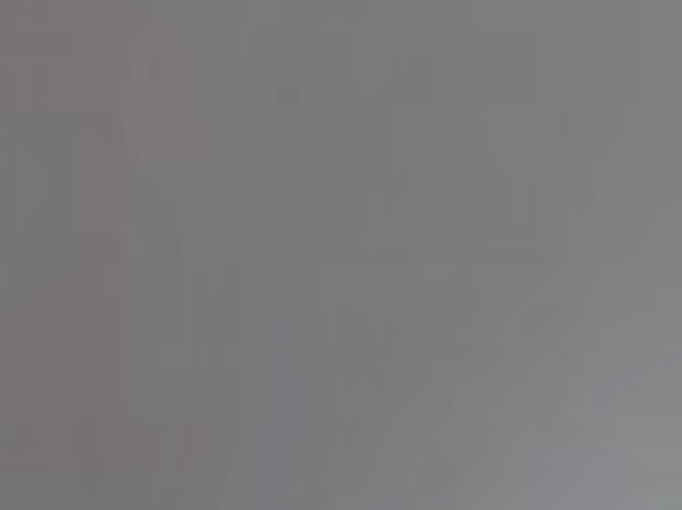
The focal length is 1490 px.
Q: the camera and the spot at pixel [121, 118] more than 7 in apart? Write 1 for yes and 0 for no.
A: 1
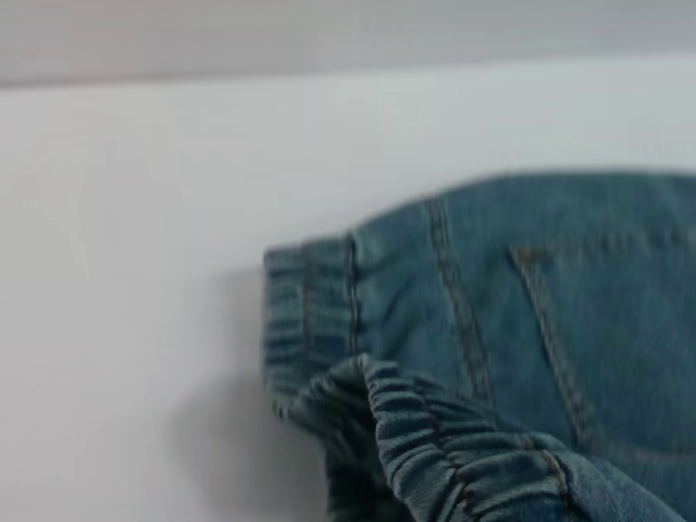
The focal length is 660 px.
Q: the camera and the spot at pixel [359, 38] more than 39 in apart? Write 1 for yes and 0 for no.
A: 0
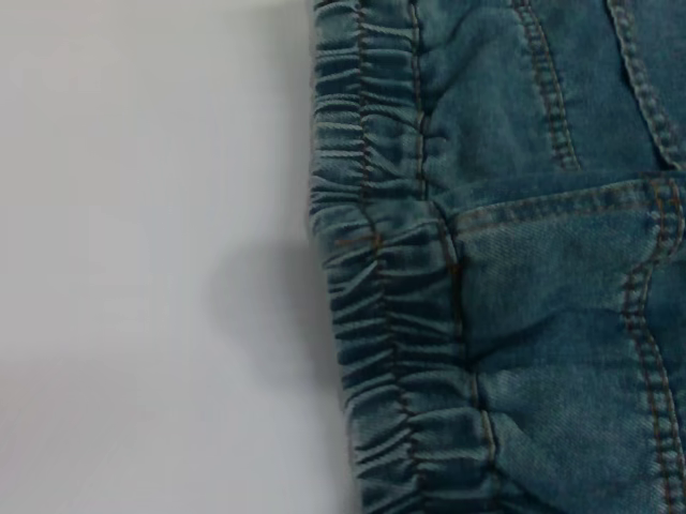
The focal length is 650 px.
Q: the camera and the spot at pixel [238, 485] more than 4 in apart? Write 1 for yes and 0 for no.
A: 1
